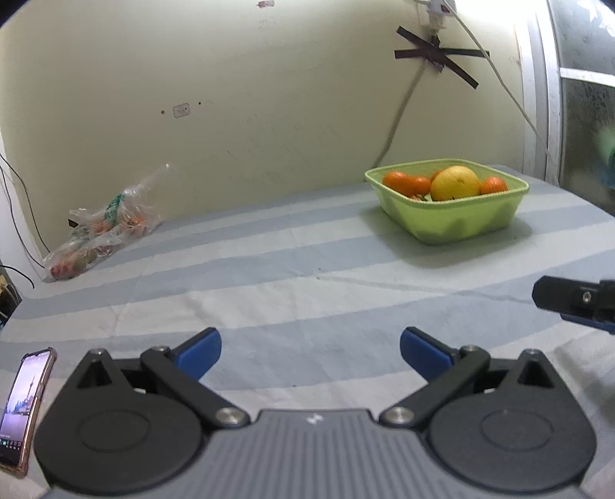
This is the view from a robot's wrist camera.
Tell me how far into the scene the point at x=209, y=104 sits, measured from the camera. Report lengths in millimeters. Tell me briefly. About 446mm.
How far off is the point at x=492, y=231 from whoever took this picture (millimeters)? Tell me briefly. About 286mm from the camera.
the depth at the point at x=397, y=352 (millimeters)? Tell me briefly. Looks like 185mm.
